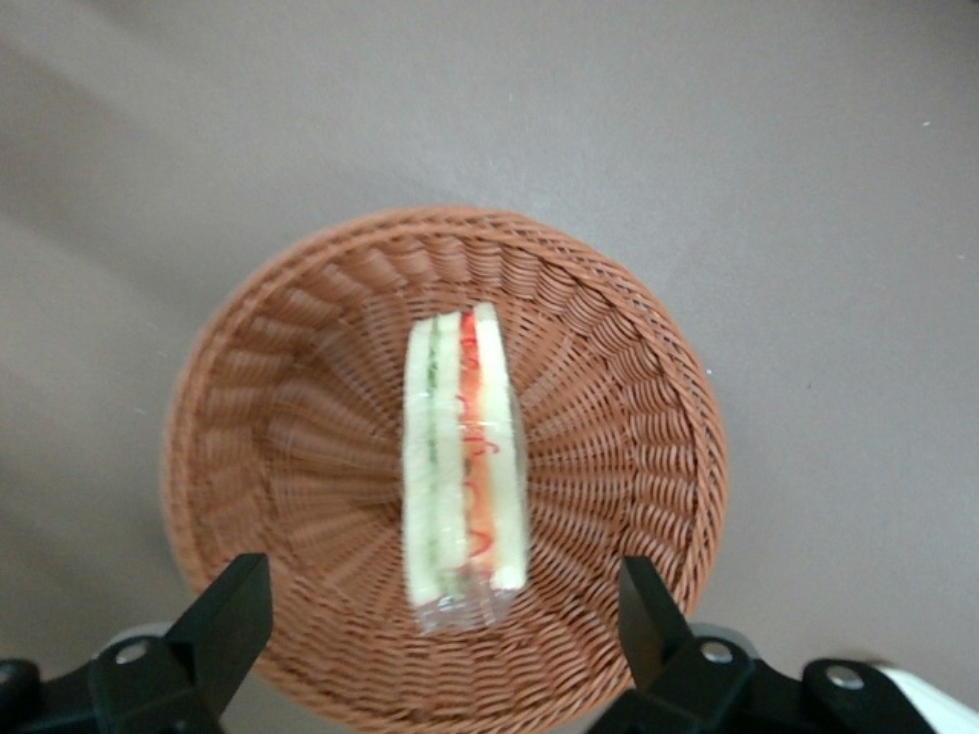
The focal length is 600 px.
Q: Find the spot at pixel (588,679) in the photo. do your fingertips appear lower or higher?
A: In the photo, the fingertips appear higher than the spot at pixel (588,679).
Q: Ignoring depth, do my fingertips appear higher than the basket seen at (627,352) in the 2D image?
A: No.
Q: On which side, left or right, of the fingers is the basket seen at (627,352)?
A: Should be right.
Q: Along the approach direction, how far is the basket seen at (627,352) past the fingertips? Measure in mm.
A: Close to 161 mm.
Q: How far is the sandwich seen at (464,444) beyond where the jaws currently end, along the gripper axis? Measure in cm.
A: 9.9 cm or so.
